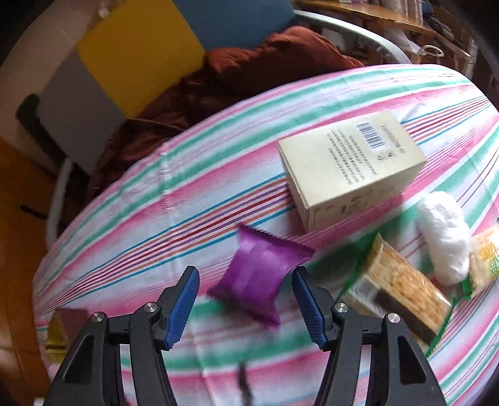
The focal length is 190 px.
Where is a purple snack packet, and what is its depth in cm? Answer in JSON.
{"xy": [252, 281], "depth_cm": 11.4}
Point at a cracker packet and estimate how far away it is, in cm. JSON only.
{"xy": [387, 284], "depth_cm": 9.3}
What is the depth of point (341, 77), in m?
0.183
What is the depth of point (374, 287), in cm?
9.6
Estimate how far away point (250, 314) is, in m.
0.132
